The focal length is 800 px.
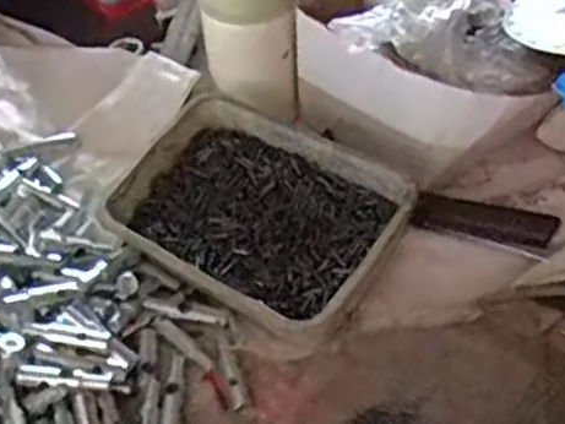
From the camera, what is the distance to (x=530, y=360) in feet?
1.49

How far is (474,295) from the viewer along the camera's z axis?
0.49m

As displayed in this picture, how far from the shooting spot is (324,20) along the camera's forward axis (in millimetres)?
514

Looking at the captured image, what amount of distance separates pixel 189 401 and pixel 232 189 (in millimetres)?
143

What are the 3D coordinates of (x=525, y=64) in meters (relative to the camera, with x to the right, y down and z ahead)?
(0.155, -0.094, 0.516)

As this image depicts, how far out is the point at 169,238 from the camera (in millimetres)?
506

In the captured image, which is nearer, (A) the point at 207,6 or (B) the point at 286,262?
(B) the point at 286,262

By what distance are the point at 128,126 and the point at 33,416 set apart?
23.4 cm

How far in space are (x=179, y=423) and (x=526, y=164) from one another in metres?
0.30

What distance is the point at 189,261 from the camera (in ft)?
1.59

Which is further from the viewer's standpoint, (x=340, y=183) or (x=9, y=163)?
(x=9, y=163)

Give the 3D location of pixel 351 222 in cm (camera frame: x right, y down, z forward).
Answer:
(4.2, 0.6, 49.8)

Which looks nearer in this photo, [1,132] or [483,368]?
[483,368]

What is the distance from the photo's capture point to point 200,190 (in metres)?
0.53

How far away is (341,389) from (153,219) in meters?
0.17

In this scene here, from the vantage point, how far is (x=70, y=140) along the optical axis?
1.969 feet

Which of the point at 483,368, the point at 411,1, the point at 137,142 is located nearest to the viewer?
the point at 483,368

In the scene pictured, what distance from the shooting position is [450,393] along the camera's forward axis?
447 millimetres

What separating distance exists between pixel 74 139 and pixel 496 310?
328mm

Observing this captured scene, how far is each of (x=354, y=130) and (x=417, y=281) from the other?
0.393ft

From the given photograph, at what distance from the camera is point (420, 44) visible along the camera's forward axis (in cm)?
48.3

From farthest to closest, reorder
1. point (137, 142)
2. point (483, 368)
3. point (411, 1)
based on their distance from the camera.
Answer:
point (137, 142) → point (411, 1) → point (483, 368)

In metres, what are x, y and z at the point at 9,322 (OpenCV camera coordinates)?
(-0.157, 0.064, 0.458)
